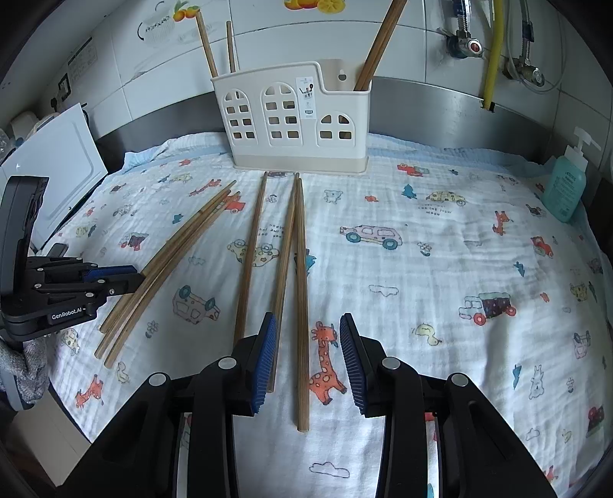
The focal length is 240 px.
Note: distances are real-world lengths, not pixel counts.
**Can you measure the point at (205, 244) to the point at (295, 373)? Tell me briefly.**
Estimated: 14.9 centimeters.

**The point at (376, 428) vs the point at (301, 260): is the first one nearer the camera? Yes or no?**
Yes

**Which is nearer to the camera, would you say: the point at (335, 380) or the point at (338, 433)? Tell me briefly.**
It's the point at (338, 433).

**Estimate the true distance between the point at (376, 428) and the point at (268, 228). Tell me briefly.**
Roughly 18.5 centimeters in a straight line.

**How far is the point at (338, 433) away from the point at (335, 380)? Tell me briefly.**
The distance is about 3.4 centimeters.

